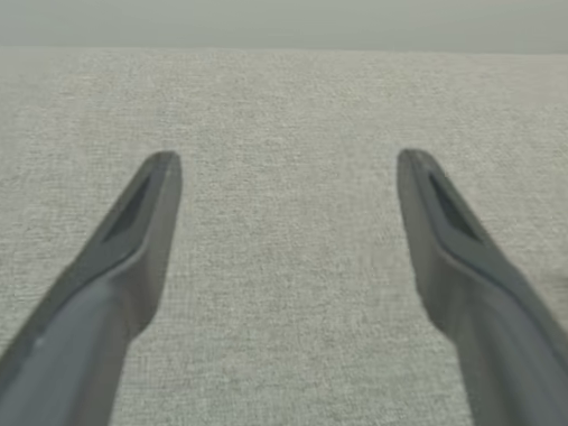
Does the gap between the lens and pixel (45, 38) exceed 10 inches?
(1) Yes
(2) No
(1)

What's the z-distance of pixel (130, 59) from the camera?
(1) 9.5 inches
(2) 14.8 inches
(2)

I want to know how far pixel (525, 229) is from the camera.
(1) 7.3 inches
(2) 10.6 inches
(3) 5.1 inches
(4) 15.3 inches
(2)

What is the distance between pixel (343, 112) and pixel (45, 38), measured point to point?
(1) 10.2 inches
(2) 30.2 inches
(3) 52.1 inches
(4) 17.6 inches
(4)

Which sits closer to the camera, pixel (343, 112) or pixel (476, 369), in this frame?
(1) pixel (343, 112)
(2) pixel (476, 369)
(2)

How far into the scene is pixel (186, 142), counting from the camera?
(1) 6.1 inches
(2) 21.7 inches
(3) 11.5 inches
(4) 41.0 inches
(3)

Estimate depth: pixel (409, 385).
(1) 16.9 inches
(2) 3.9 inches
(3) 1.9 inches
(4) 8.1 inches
(4)

